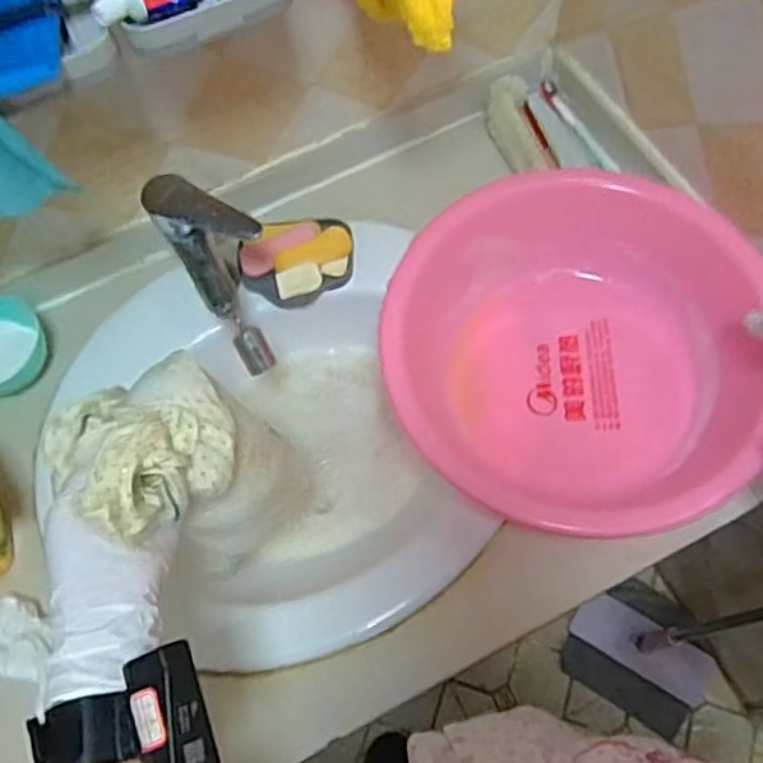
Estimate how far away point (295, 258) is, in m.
0.754
